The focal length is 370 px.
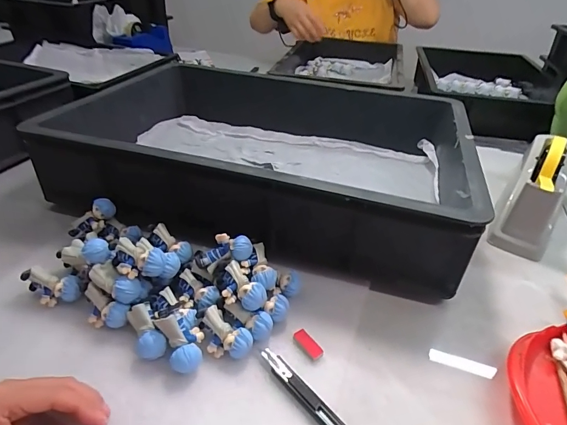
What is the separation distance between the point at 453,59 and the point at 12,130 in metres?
1.14

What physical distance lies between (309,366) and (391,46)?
1051 mm

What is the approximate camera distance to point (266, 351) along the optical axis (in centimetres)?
36.8

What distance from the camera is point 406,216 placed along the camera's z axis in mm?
395

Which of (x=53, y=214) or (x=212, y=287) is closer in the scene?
(x=212, y=287)

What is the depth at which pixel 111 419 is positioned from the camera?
0.32 metres

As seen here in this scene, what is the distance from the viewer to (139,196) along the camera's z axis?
48.1 cm

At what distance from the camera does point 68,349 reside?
371 millimetres

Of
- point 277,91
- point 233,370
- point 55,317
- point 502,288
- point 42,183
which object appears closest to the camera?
point 233,370

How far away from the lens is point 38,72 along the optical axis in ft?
2.31

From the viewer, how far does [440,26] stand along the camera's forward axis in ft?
3.59

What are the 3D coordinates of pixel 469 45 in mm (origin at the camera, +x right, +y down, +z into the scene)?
(550, -496, 1110)

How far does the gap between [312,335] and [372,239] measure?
0.416ft

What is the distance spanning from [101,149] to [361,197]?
321 millimetres

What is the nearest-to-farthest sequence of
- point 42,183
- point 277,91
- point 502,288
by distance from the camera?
point 502,288, point 42,183, point 277,91

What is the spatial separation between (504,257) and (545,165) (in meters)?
0.14

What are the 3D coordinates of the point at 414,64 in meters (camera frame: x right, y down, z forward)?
(0.391, -0.439, 1.115)

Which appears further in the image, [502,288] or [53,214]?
[53,214]

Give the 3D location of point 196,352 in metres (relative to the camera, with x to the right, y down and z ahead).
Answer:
(-0.082, 0.131, 0.349)

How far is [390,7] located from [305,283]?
3.384 feet

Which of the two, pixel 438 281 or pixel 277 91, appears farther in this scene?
pixel 277 91

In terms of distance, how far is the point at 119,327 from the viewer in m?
0.39

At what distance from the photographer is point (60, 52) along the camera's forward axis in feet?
3.39
